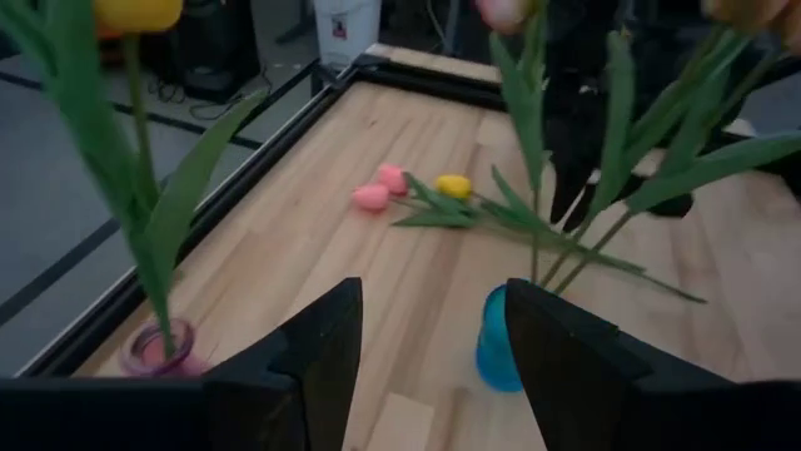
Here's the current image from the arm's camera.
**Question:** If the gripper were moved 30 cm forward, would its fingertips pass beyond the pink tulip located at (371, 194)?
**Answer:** no

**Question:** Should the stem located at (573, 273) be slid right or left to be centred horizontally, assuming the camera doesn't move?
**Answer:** left

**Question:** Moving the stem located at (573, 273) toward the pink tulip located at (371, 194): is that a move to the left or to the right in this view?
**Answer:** left

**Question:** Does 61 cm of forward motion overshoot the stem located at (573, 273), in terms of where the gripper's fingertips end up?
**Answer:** yes

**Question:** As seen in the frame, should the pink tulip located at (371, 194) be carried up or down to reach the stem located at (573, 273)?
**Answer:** down

